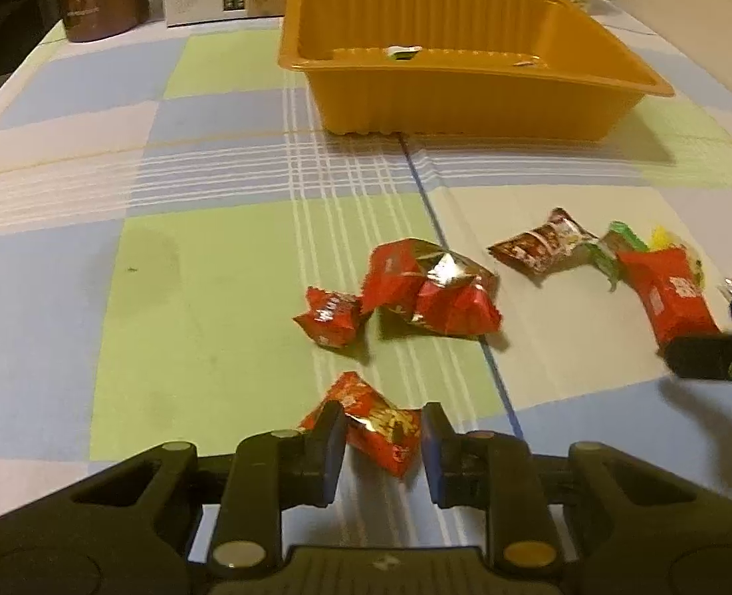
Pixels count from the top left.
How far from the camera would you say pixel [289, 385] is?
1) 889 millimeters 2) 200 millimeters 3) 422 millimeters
2
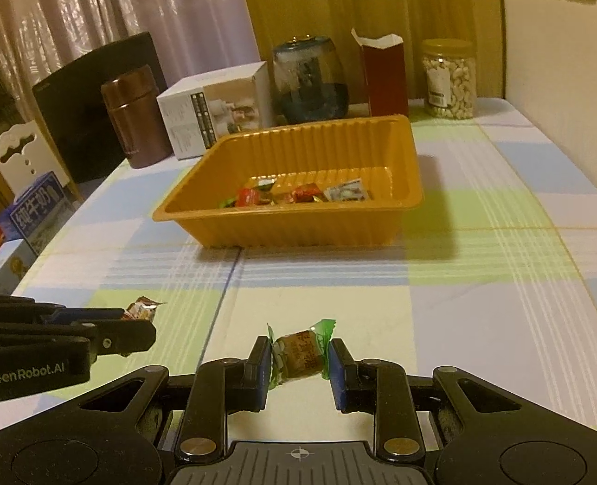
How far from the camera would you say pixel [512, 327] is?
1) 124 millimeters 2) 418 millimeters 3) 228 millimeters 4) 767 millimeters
3
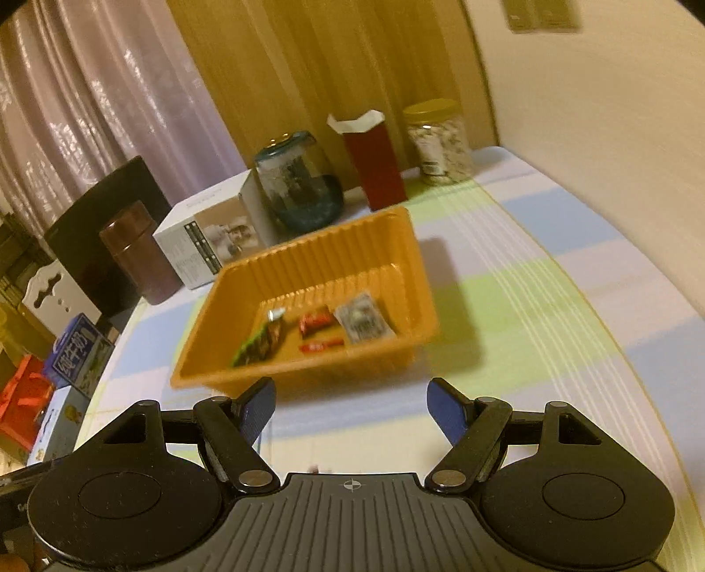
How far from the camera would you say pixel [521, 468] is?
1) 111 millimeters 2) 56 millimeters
2
